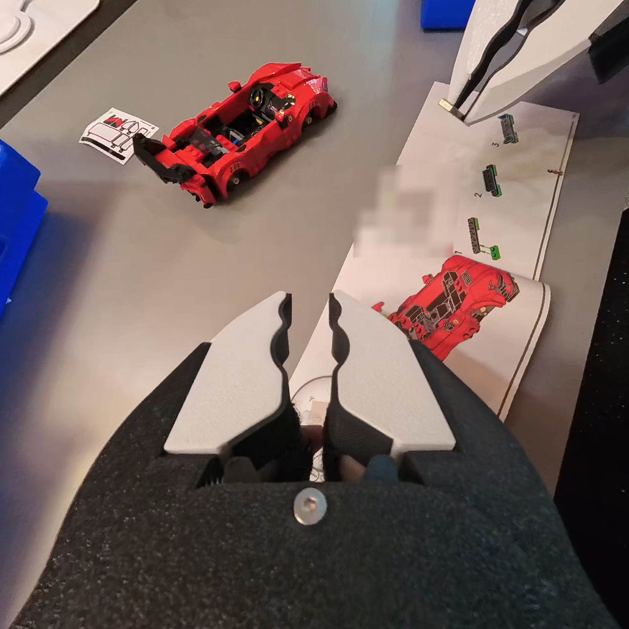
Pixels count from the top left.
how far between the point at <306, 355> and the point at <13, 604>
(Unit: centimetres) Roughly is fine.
about 22cm

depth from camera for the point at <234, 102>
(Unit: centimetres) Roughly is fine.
about 24cm

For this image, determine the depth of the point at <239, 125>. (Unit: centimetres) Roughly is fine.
about 26cm

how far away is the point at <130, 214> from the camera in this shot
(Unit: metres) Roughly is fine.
about 0.24m

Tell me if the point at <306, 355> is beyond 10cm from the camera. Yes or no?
yes

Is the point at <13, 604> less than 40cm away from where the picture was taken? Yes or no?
yes

